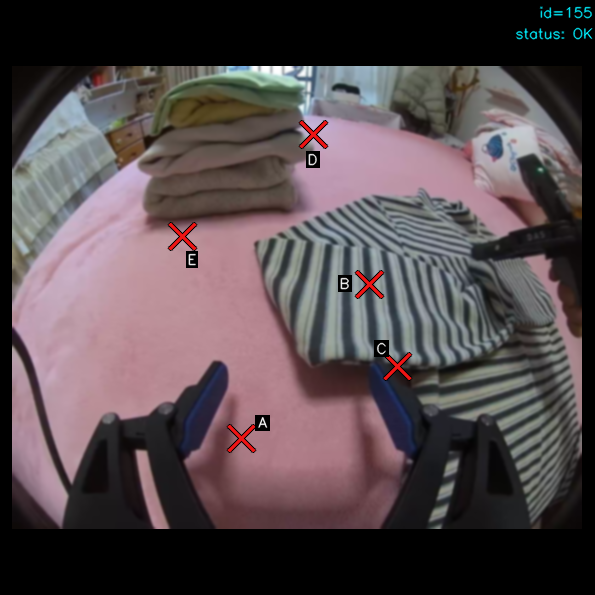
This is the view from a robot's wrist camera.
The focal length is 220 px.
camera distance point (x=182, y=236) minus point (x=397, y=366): 99mm.
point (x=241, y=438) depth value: 120mm.
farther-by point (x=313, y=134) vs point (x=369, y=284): 374mm.
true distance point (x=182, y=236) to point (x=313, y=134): 610mm.
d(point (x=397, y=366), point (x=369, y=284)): 77mm.
